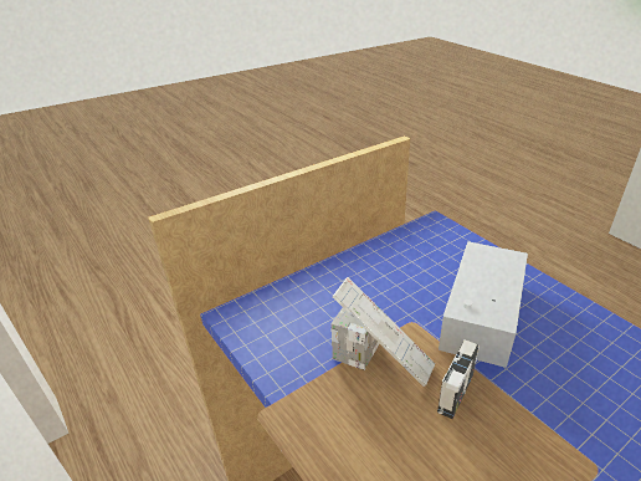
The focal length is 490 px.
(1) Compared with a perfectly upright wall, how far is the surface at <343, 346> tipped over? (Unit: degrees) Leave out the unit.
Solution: 0
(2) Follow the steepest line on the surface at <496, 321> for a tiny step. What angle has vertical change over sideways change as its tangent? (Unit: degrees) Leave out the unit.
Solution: 1
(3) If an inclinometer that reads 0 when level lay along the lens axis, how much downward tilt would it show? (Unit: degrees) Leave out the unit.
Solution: 34
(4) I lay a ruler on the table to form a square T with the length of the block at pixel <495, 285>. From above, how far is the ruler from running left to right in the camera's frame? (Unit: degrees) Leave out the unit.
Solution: 26
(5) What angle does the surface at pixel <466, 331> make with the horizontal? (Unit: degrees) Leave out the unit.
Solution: 90
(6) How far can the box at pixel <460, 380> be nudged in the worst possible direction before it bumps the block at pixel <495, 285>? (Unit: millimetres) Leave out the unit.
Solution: 32
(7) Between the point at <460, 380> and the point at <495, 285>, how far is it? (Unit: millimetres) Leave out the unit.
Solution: 216
